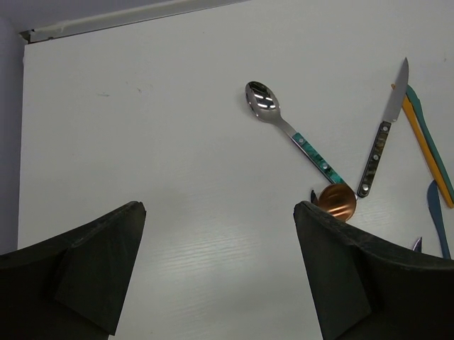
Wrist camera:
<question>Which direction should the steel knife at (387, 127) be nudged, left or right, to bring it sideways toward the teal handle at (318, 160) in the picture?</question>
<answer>left</answer>
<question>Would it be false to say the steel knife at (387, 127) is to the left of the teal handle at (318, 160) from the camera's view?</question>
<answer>yes</answer>
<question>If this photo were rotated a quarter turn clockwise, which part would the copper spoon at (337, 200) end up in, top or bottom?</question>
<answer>bottom</answer>
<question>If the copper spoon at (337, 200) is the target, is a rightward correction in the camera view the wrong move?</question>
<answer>no</answer>
